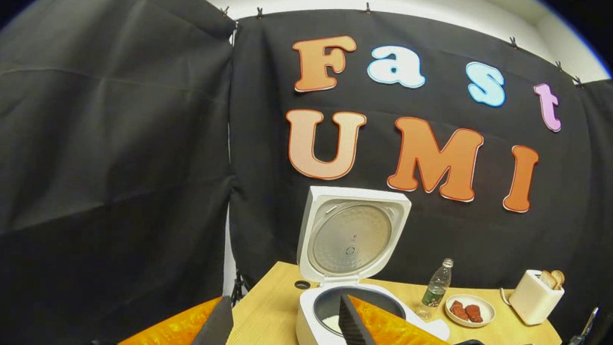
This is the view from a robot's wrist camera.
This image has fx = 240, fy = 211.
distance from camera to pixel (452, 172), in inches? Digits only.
31.6
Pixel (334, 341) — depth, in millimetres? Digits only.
296
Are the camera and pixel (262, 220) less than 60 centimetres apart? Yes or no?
no
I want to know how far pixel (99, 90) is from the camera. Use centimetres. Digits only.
43.3
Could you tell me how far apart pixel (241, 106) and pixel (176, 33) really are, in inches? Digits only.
19.2
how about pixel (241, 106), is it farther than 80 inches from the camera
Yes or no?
no
